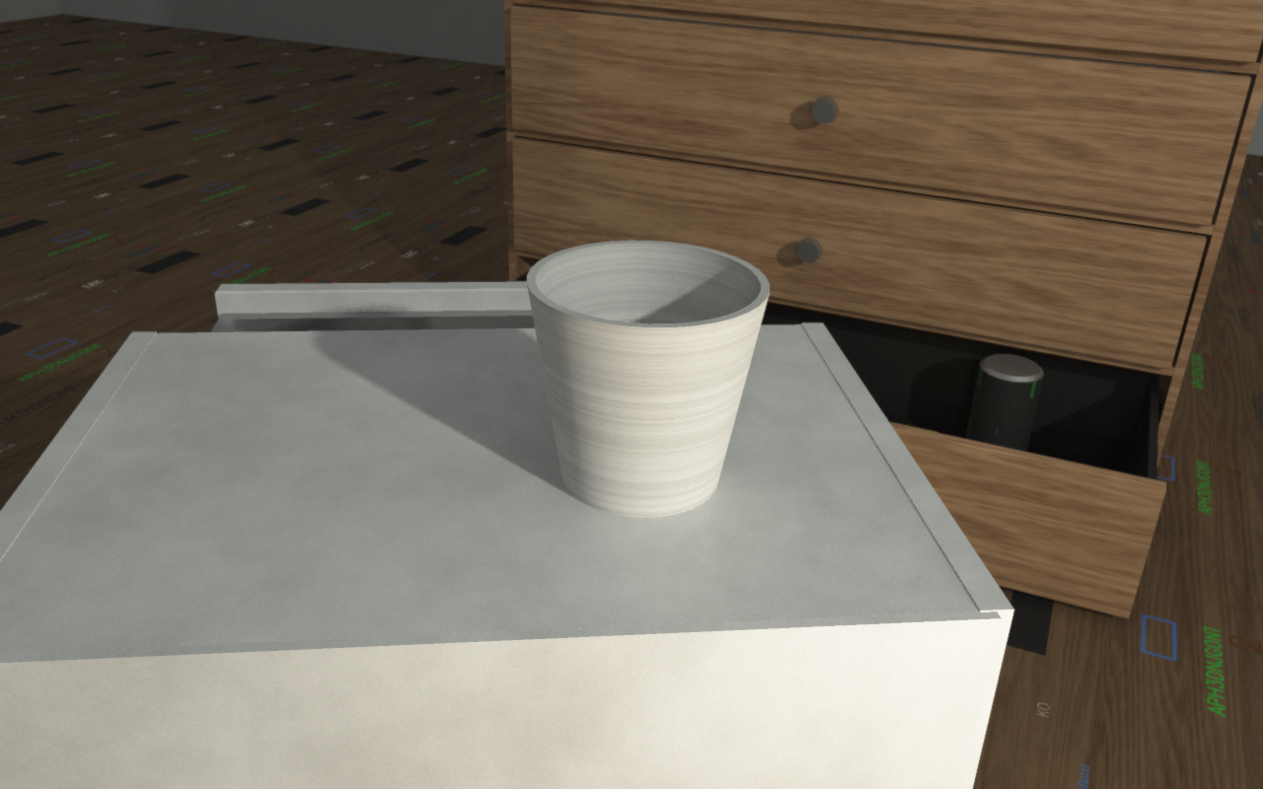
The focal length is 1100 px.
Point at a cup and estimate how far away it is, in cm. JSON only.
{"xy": [644, 379], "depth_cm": 34.3}
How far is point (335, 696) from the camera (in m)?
0.32
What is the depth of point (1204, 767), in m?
0.85
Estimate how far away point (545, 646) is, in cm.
31.9
